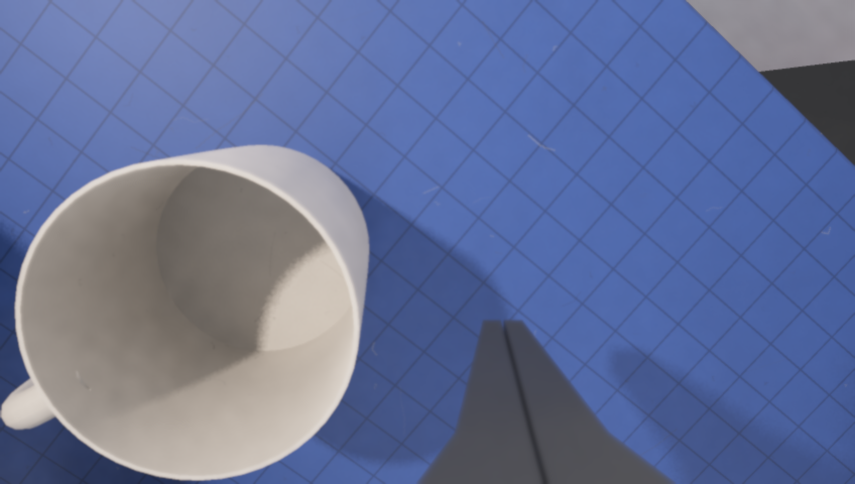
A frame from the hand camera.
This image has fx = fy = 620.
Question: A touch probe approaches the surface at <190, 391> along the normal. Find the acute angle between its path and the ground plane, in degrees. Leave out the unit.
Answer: 0

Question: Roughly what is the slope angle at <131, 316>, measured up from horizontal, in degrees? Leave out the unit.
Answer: 89

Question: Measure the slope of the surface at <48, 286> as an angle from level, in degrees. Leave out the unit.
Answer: 90

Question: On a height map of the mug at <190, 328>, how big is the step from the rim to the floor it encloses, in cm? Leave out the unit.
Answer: 8.1

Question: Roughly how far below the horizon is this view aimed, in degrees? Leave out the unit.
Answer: 78

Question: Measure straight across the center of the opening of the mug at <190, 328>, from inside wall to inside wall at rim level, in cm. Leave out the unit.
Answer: 7.6

